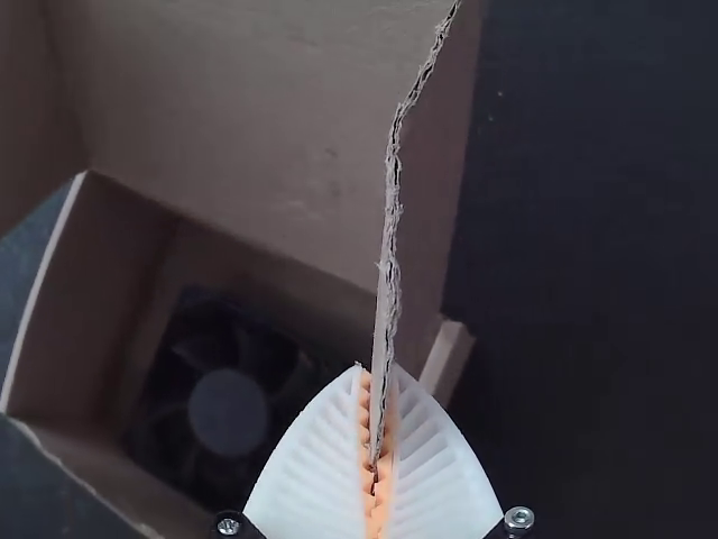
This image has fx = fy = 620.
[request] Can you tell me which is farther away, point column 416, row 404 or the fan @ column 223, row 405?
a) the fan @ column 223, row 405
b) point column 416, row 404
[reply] a) the fan @ column 223, row 405
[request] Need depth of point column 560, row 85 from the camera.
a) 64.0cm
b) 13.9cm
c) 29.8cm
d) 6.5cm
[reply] c) 29.8cm
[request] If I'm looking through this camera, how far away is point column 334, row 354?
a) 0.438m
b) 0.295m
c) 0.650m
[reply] b) 0.295m
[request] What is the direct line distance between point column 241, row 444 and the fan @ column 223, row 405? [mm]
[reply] 20mm
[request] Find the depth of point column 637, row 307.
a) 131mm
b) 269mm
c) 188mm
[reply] b) 269mm
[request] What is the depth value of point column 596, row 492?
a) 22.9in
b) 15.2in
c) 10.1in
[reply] c) 10.1in
